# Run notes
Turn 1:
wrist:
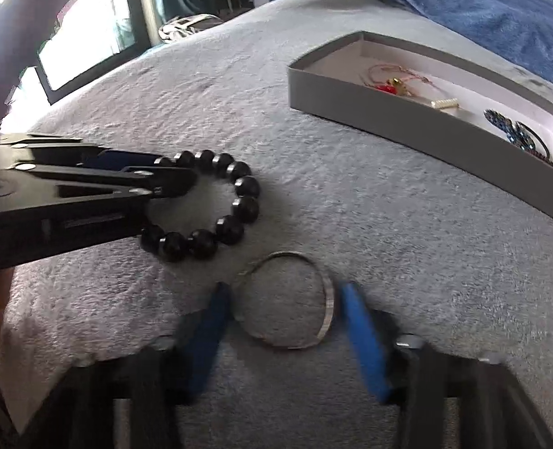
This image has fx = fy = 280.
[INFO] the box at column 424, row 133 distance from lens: 16 cm
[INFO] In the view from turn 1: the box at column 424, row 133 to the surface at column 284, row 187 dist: 10 cm
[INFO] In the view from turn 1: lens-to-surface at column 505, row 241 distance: 12 cm
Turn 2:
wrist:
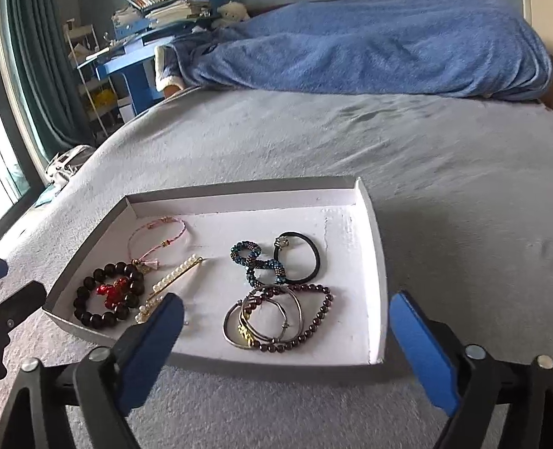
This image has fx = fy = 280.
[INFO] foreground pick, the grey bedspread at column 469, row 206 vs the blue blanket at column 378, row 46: The grey bedspread
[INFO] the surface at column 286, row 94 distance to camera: 74 cm
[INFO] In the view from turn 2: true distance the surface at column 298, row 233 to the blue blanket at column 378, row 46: 74 cm
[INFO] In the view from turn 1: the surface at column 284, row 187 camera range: 16 cm
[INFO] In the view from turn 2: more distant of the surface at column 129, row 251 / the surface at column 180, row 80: The surface at column 180, row 80
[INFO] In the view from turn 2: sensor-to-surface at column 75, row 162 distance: 127 cm
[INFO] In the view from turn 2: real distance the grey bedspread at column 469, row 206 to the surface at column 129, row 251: 39 cm
